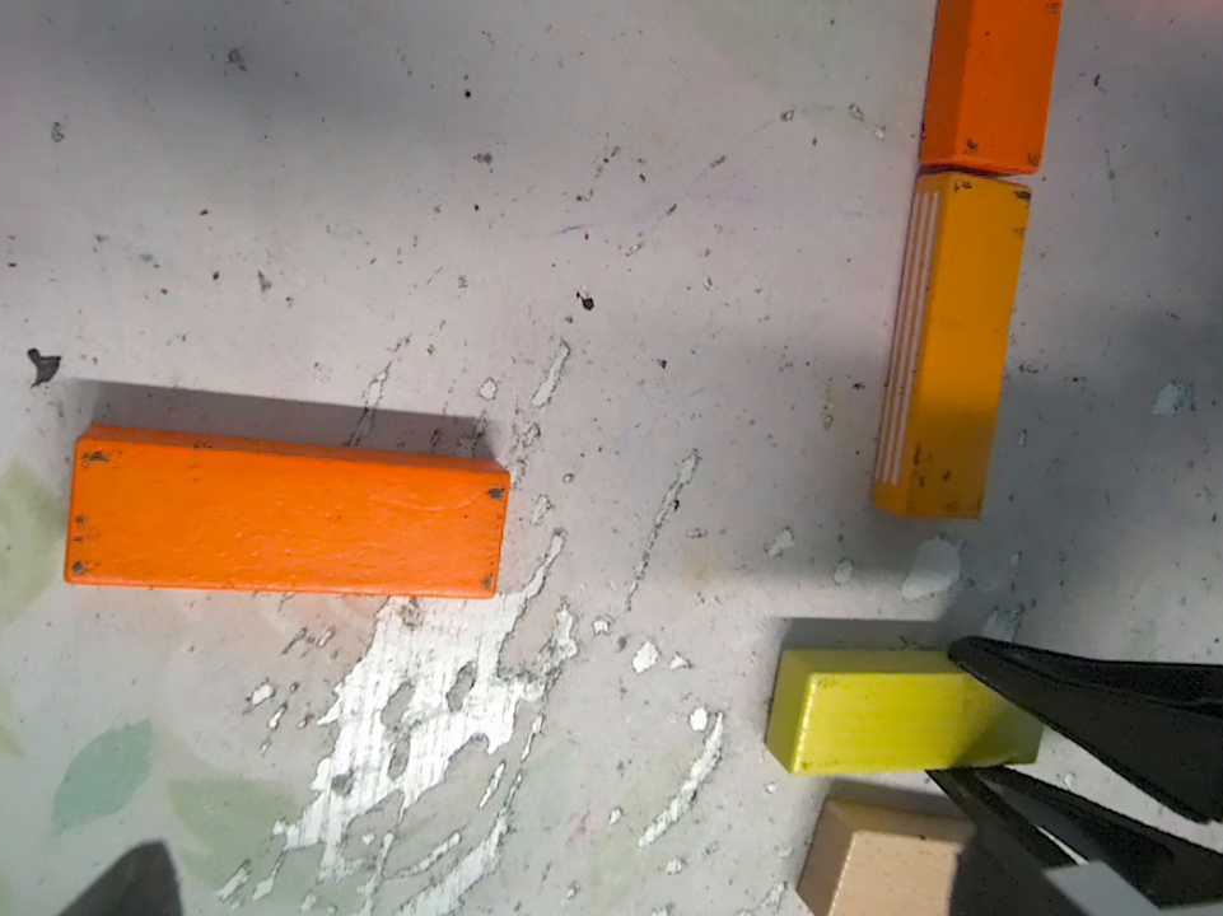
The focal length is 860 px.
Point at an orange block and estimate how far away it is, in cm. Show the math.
Pixel: (196, 514)
Opposite edges: (73, 504), (502, 541)
Apparent size = sqrt((502 - 73)**2 + (541 - 504)**2) = 431 px
Actual size ~ 8.7 cm
Distance from the camera = focal length * actual size / apparent size = 860 * 8.7 / 431 = 17.4 cm
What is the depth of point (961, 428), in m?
0.23
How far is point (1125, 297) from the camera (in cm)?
26.3
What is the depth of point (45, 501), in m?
0.18
